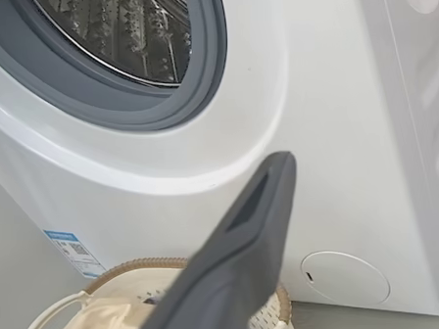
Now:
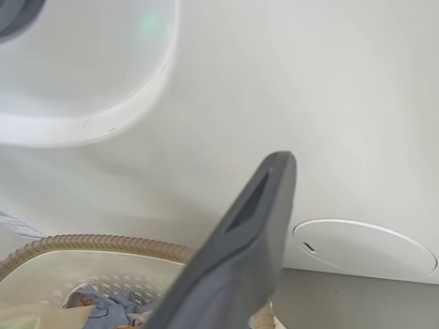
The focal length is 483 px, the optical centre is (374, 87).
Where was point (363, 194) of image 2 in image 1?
[349, 230]
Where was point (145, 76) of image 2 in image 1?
[243, 155]
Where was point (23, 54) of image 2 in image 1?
[171, 138]
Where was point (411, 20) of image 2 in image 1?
[377, 135]
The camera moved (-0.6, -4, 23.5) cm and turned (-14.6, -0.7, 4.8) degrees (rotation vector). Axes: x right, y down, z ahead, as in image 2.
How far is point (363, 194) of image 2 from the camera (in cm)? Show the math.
Match in image 1: (349, 230)
Lens distortion: small
Corrected for the turn = (349, 230) rotated by (14.6, 0.7, -4.8) degrees = (362, 104)
Parallax in y = 104 - 194 = -90 px
Pixels from centre = 104 - 87 = 17 px
Depth = (focal length * move down - pixels from centre * move ahead) / parallax = (483 * (-4) - 17 * 23.5) / (-90) = (-1932 - 399.5) / (-90) = -2331.5 / (-90) = 25.9 cm
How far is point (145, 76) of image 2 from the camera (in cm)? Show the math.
Match in image 1: (243, 155)
Lens distortion: small
Corrected for the turn = (243, 155) rotated by (14.6, 0.7, -4.8) degrees = (251, 42)
Parallax in x = 251 - 145 = 106 px
Pixels from centre = 251 - 374 = -123 px
Depth = (focal length * move right - pixels from centre * move ahead) / parallax = (483 * (-0.6) - (-123) * 23.5) / 106 = (-289.8 - (-2890.5)) / 106 = 2600.7 / 106 = 24.5 cm
